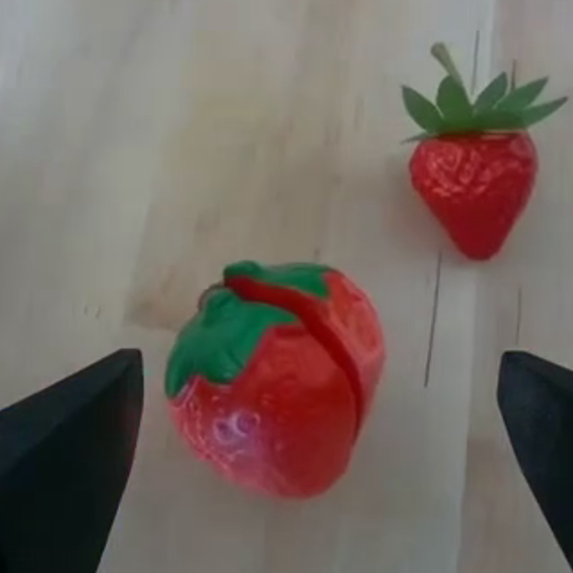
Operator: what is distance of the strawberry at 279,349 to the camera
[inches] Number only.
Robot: 4.1
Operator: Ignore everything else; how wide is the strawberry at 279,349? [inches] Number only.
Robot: 1.5
